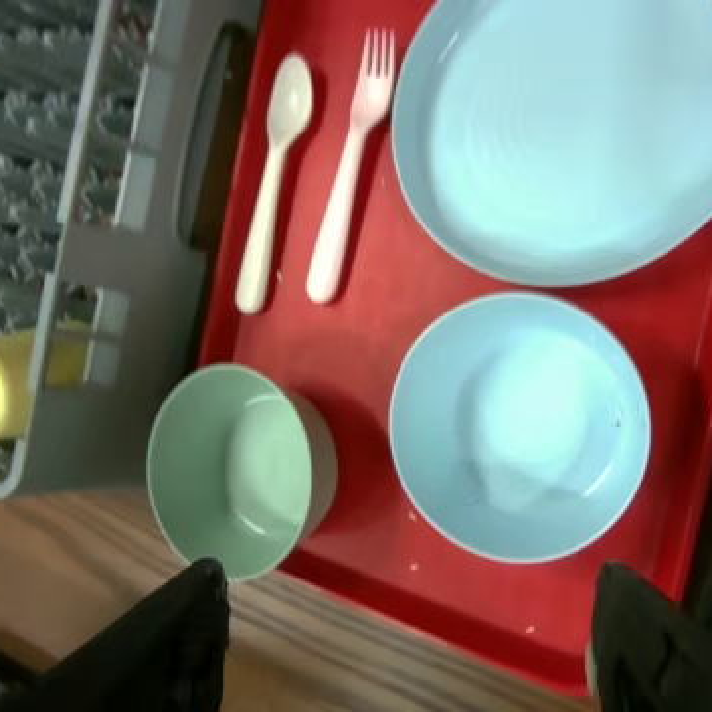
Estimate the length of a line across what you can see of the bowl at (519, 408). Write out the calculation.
True span ≈ 12.1 cm
Opposite edges: (520, 293), (520, 562)
Apparent span = 562 − 293 = 269 px
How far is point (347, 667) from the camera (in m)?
0.372
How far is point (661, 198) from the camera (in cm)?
30.6
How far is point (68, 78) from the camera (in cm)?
47.9
